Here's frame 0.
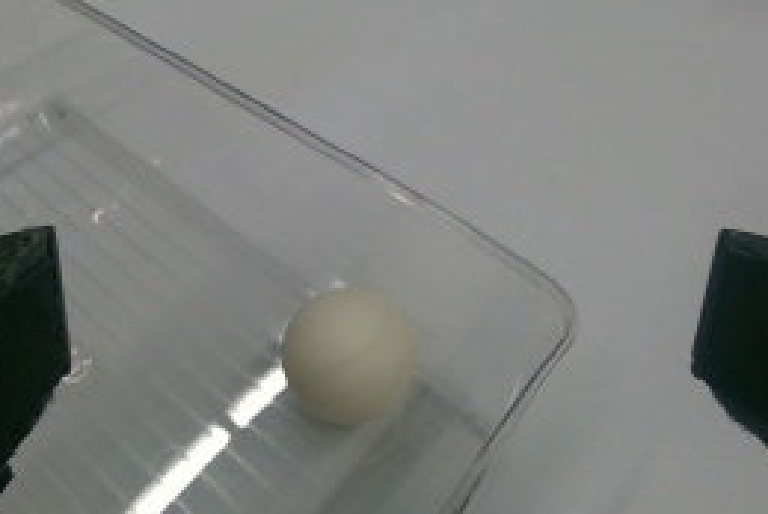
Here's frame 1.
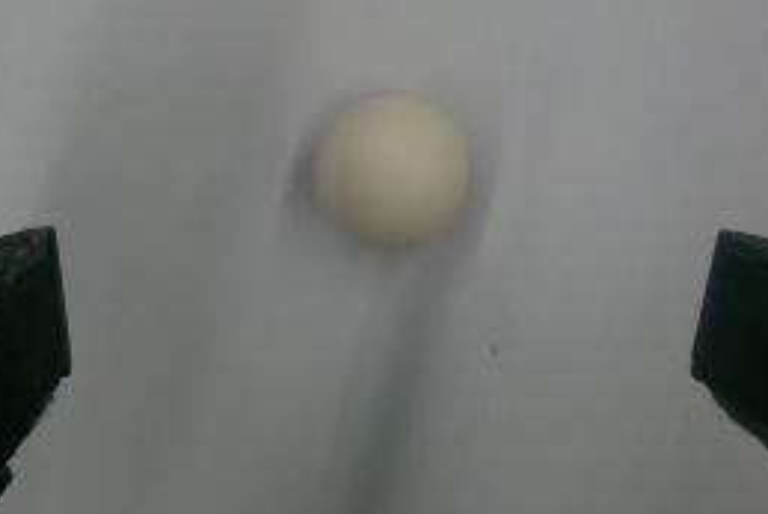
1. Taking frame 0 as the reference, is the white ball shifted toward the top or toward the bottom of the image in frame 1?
toward the top
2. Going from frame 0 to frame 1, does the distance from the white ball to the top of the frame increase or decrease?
decrease
